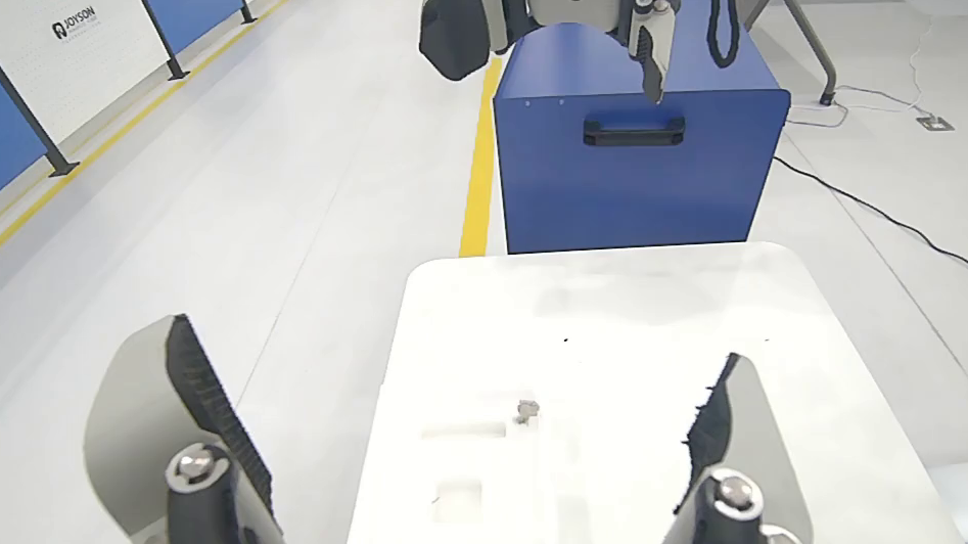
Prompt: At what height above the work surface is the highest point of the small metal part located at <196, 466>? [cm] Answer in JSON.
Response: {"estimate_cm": 42.4}

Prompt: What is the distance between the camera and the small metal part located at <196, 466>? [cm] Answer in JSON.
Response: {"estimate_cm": 8.0}

